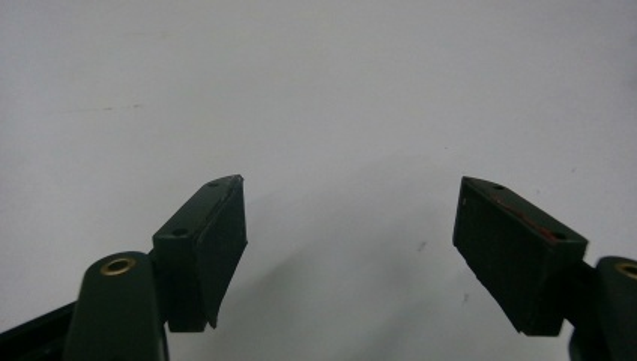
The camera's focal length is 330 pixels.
**Question:** how far away is pixel x=346, y=57 from the camera in this shot
Measure in mm. Number only.
**Answer:** 199

**Question:** depth of pixel x=235, y=38
Measure in mm. Number only.
**Answer:** 211

**Question:** What's the spatial distance between pixel x=346, y=57 and pixel x=96, y=81? Measure in mm. Number only.
**Answer:** 143

